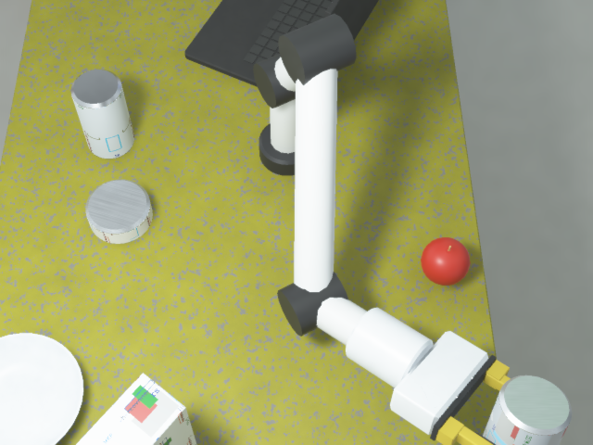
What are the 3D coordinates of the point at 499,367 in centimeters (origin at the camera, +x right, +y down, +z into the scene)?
(22.7, 16.2, 98.0)

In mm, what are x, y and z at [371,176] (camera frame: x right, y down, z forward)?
(104, -64, 1227)

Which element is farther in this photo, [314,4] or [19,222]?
[314,4]

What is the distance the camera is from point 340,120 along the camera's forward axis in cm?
127.6

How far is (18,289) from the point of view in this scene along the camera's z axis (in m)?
1.13

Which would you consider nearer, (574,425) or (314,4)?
(314,4)

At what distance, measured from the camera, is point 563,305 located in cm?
184.8

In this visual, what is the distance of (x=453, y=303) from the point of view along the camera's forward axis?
1.13m

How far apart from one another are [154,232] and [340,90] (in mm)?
355

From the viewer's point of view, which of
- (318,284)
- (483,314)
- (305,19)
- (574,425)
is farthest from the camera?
(574,425)

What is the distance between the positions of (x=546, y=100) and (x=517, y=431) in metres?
1.41

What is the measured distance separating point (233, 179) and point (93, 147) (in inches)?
7.85

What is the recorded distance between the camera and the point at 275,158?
3.932 feet

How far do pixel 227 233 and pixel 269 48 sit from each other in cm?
32.1

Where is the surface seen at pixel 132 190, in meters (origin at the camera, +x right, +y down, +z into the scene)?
(-0.219, -0.043, 1.169)

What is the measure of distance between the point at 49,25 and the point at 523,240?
110.4 cm

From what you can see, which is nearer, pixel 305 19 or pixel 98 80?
pixel 98 80

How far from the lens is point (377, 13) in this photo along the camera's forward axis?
4.547 ft

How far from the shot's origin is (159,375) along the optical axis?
1073mm

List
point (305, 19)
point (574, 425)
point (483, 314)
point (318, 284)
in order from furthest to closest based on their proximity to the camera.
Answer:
1. point (574, 425)
2. point (305, 19)
3. point (483, 314)
4. point (318, 284)

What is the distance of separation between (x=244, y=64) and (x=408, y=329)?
528mm

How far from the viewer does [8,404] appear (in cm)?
104.8

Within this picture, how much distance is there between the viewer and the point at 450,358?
0.97 meters
